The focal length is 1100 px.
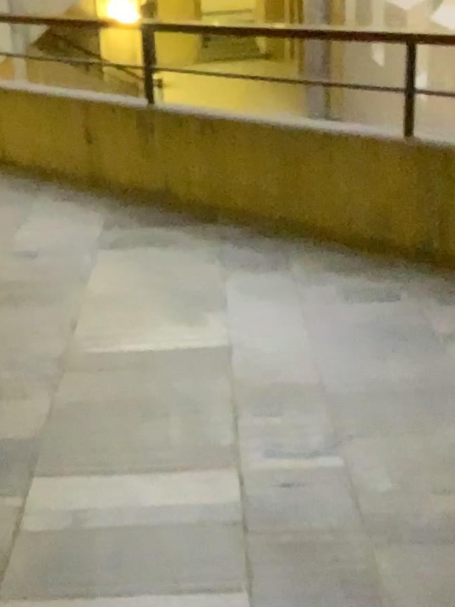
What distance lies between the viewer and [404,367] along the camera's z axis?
3.68 m

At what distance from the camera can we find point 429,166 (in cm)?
486

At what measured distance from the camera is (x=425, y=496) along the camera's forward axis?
9.42ft

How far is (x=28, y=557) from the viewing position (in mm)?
2643

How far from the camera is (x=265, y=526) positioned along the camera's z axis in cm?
275

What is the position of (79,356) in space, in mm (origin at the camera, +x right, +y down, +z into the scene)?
(-520, 187, 3869)

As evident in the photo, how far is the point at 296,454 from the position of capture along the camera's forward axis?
3111 mm

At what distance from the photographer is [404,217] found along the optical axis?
16.2 feet

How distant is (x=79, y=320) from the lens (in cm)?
422

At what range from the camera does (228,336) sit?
4.01m
